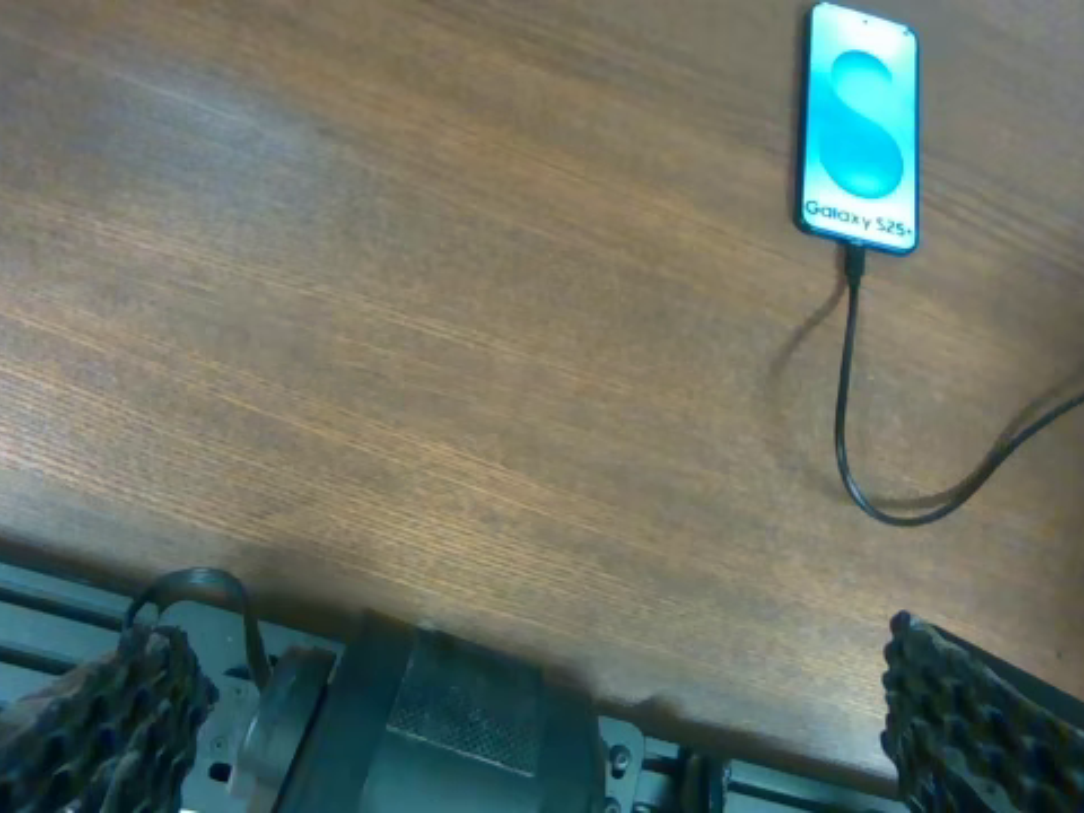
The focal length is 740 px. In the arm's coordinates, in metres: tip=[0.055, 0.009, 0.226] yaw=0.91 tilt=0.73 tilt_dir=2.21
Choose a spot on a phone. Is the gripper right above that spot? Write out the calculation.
Phone: pixel (857, 202)
Spot straight below the gripper: (420, 611)
Offset right in the picture ≈ 0.236 m
Offset up in the picture ≈ 0.228 m
Picture right, in the arm's axes = (cos(yaw), sin(yaw)) = (cos(0.91), sin(0.91)) = (0.614, 0.790)
Picture up, in the arm's axes = (-sin(yaw), cos(yaw)) = (-0.790, 0.614)
Move = offset right × picture right + offset up × picture up = 0.236 × (0.614, 0.790) + 0.228 × (-0.790, 0.614) = (-0.035, 0.326) m
Goal = tip + move = (0.055, 0.009) + (-0.035, 0.326) = (0.020, 0.335) m
Length of the move = √((-0.035)² + 0.326²) = 0.328 m
Lined up (within 0.02 m)? 0.328 ≥ 0.02, so no
